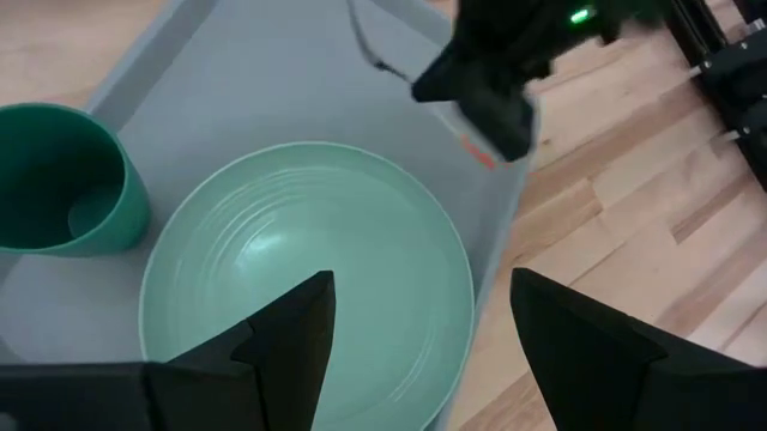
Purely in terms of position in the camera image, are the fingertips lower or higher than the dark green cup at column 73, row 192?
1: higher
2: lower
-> 2: lower
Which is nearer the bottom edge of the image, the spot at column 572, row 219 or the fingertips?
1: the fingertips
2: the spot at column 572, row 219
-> 1: the fingertips
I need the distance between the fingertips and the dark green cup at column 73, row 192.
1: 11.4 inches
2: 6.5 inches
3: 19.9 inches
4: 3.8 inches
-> 1: 11.4 inches
